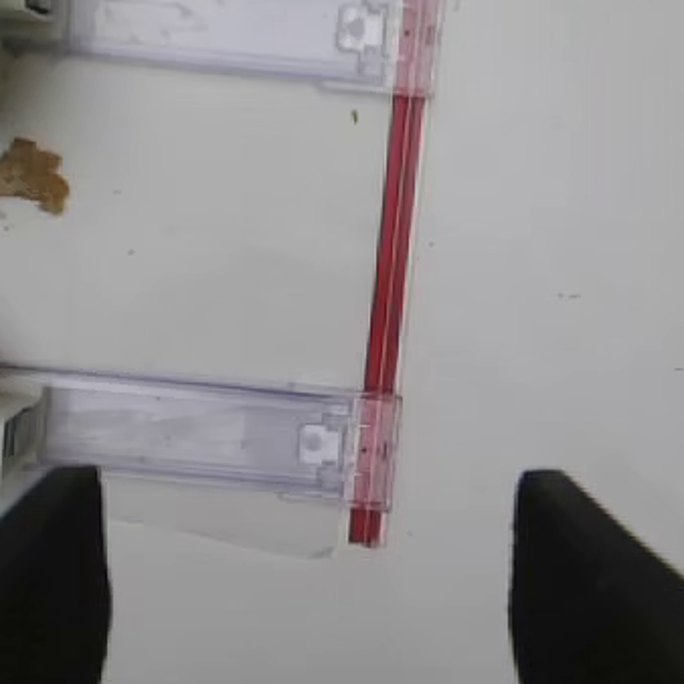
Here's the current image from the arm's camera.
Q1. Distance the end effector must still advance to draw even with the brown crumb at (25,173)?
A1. 206 mm

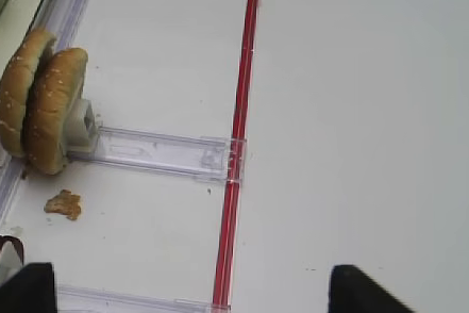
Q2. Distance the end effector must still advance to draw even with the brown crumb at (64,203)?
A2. 238 mm

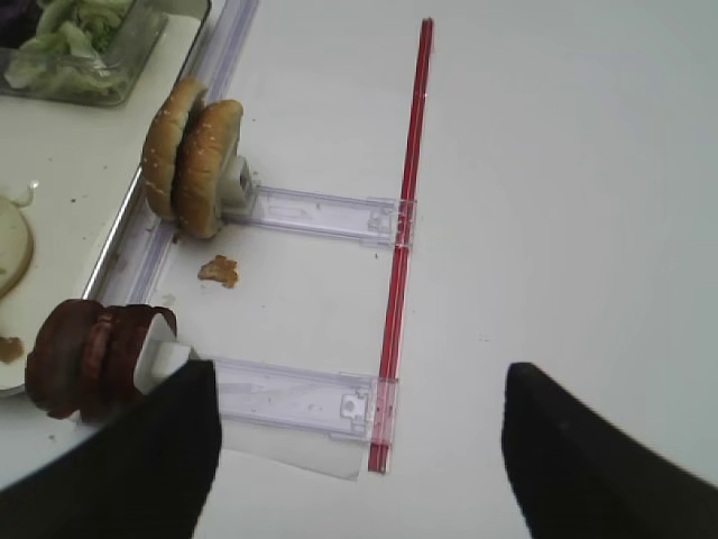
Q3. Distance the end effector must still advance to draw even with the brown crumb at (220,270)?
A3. 238 mm

